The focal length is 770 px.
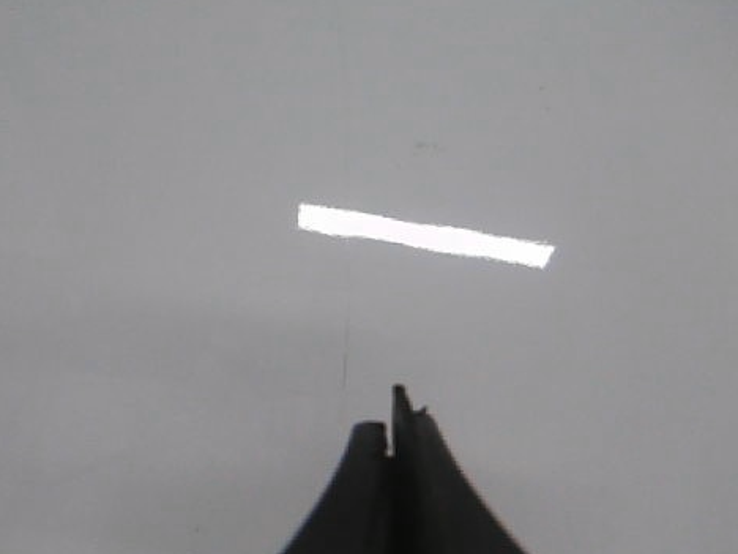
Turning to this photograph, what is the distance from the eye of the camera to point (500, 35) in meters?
0.321

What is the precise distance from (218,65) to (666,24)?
0.613ft

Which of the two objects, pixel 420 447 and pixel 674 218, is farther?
pixel 674 218

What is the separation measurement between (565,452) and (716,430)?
0.208ft

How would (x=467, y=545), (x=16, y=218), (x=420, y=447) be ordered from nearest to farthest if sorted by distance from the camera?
(x=467, y=545) → (x=420, y=447) → (x=16, y=218)

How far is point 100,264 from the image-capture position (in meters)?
0.319

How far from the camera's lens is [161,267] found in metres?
0.319

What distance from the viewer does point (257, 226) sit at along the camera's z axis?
12.58 inches

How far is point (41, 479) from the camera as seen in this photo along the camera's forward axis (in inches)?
12.56

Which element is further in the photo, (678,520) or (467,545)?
(678,520)

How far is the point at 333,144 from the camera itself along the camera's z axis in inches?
12.61

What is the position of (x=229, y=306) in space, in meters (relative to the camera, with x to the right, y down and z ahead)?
(-0.057, 0.012, 0.319)

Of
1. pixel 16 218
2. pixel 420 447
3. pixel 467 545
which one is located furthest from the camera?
pixel 16 218

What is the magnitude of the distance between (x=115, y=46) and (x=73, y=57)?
18 millimetres

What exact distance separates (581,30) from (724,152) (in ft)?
0.257

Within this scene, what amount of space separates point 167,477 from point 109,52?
17.4 cm

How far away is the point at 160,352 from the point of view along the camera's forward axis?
0.319m

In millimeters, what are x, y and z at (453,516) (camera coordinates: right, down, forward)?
(9, 26, 85)

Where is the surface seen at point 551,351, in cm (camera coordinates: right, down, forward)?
(7.5, 3.1, 32.1)

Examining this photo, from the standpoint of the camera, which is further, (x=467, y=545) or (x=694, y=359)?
(x=694, y=359)

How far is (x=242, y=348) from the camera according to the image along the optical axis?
1.048 feet

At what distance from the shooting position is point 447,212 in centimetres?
32.1

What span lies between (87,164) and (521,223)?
17.9 cm
